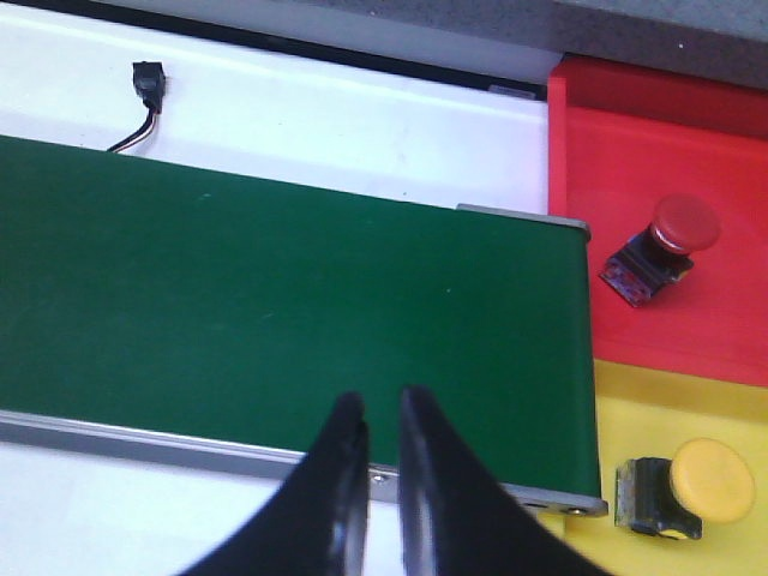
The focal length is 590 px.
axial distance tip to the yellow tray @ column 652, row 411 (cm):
21.3
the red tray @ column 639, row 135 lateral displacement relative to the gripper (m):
right 0.201
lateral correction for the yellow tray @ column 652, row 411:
right
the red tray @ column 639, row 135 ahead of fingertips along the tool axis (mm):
389
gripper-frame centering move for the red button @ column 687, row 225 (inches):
right 6.7, down 0.9
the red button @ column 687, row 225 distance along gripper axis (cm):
23.2
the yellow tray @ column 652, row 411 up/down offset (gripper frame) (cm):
down 13.4
